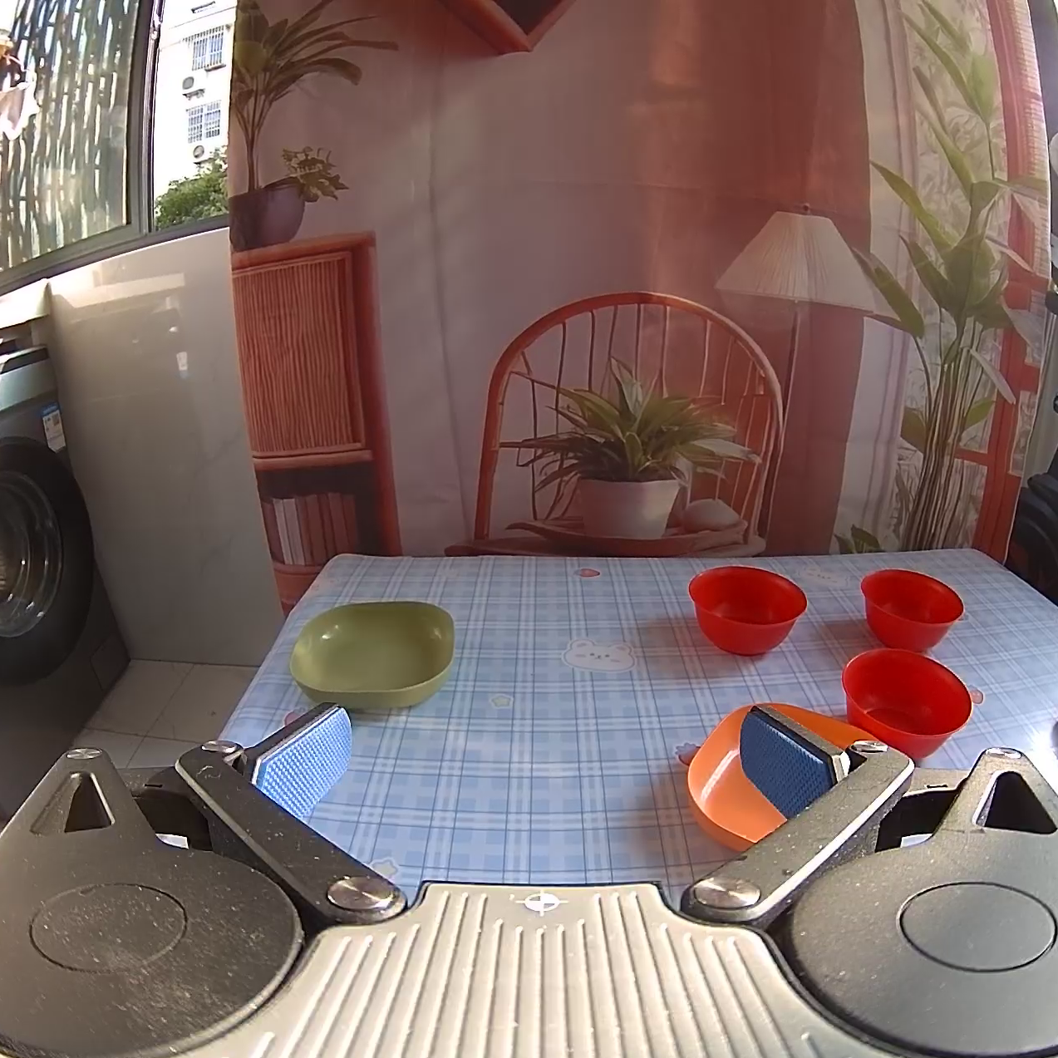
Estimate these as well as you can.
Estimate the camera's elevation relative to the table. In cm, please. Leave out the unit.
34.1
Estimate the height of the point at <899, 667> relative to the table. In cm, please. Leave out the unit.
3.8
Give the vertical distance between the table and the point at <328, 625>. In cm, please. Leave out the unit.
2.9
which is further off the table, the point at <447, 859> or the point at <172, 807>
point at <172, 807>
